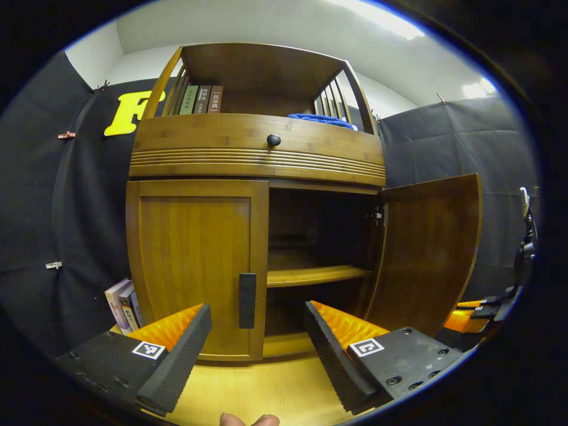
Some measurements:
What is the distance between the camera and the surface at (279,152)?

around 36 centimeters

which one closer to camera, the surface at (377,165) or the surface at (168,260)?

the surface at (168,260)

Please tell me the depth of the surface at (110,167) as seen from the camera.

around 56 centimeters

